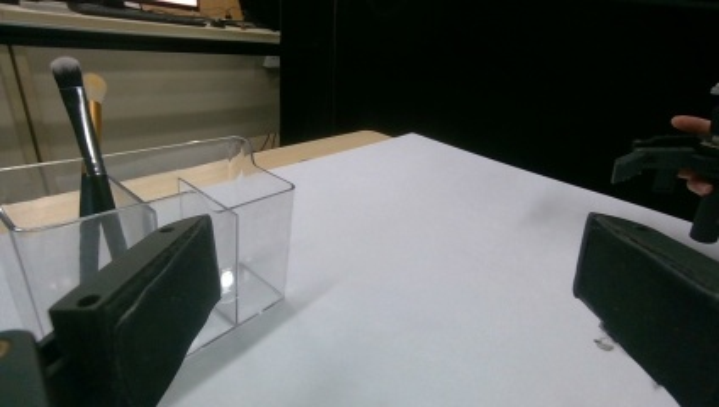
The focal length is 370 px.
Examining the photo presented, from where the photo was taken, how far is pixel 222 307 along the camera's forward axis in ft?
0.69

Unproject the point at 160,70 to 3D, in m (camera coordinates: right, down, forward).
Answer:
(-0.765, -0.508, 1.397)

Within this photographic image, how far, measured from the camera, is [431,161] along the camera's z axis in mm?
574

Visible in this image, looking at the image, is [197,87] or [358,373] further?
[197,87]

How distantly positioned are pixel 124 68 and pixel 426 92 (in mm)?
1089

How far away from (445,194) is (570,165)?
0.84 metres

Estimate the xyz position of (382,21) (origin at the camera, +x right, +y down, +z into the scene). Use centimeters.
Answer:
(8.7, -71.3, 143.6)

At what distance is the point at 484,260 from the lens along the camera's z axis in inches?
13.49

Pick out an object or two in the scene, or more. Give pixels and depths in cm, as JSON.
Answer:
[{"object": "dark brush", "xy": [82, 119], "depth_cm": 16.5}]

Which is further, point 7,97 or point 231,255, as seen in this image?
point 7,97

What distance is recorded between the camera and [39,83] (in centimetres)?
110.9

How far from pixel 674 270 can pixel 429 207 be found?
363mm

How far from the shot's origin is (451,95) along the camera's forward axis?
1.31 meters

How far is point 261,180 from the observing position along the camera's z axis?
9.29 inches

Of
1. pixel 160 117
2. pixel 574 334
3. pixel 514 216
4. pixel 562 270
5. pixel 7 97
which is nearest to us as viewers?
pixel 574 334

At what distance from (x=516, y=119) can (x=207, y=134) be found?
1.30 metres

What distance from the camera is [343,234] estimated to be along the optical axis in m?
0.35

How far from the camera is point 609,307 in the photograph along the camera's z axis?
0.08 metres
